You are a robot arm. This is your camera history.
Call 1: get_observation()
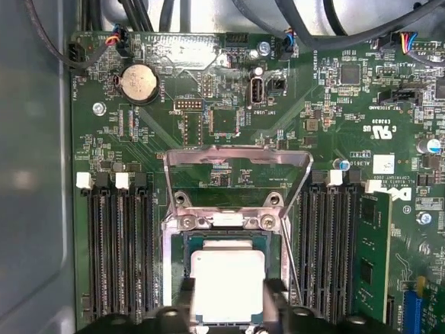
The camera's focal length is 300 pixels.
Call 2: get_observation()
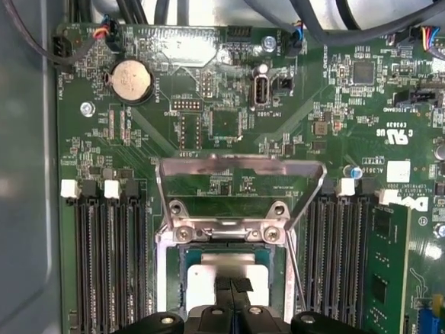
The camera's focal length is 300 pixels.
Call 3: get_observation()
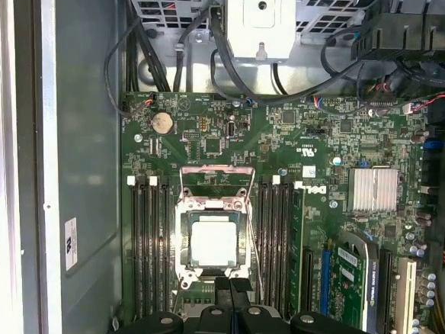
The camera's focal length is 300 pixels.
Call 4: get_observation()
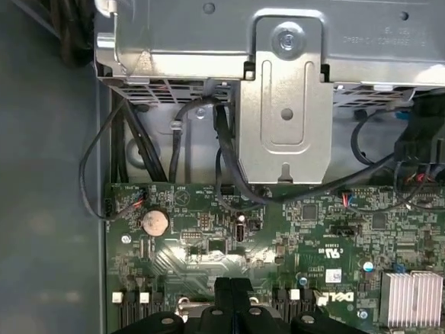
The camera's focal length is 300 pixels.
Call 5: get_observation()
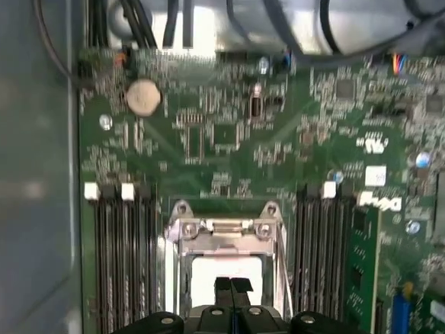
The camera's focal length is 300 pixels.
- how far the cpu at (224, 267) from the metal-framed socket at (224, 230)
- 0.9in
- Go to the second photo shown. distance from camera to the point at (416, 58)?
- 6.7in
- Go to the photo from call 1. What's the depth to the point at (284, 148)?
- 7.3in
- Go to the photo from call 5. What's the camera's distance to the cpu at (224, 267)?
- 7.3in
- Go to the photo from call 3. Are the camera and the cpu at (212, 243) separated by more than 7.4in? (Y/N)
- Y
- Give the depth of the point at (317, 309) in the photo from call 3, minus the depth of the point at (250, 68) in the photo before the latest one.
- 6.1in
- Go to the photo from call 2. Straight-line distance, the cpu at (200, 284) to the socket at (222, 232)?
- 1.2in
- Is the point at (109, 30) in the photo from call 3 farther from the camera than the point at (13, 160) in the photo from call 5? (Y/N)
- Y
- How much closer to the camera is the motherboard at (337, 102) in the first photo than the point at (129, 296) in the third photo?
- 4.6in
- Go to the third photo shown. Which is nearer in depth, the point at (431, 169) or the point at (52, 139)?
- the point at (52, 139)
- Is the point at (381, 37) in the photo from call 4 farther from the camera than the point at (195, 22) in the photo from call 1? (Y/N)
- N
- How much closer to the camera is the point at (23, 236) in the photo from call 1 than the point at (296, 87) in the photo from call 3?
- 7.3in
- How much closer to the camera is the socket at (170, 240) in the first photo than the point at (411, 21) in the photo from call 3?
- 2.1in
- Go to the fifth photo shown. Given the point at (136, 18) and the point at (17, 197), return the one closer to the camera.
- the point at (17, 197)
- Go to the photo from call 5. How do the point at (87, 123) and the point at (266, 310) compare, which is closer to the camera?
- the point at (266, 310)
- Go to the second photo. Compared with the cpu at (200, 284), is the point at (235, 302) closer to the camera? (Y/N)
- Y
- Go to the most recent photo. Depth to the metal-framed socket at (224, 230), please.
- 7.3in
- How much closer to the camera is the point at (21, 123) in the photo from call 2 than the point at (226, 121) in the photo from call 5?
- 2.3in
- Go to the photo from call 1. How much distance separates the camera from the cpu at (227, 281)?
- 6.7in
